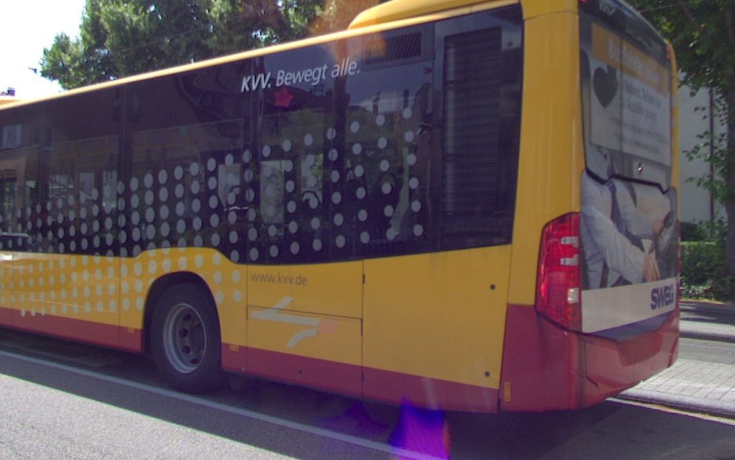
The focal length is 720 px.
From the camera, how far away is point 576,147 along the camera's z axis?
13.7 feet

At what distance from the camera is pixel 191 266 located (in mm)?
5942

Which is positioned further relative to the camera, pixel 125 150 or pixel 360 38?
pixel 125 150

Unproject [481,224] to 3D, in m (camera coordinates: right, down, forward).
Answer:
(0.67, -0.03, 4.40)

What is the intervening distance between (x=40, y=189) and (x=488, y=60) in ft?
28.3

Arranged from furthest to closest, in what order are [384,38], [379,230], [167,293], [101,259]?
[101,259], [167,293], [379,230], [384,38]

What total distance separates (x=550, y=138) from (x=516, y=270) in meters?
0.76

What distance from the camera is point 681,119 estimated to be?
6.06 m

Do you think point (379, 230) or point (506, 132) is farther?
point (379, 230)

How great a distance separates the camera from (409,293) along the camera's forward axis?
4717 mm

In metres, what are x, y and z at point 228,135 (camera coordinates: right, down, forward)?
(-1.53, -1.01, 7.78)

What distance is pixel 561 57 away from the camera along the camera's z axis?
4.19 metres

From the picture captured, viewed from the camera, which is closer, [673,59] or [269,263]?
[269,263]

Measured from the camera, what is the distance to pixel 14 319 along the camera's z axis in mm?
7691

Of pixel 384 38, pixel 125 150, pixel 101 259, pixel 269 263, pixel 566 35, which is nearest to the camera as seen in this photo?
pixel 566 35

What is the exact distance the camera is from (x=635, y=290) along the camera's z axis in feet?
16.0

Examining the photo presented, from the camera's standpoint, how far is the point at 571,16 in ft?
13.7

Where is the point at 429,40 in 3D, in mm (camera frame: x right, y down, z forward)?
(394, -1197, 4708)

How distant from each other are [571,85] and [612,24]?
745 millimetres

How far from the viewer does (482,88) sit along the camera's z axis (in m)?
4.61

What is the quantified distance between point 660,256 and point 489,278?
166 centimetres

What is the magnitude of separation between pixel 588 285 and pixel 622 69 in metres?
1.49

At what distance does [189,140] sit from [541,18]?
419 cm
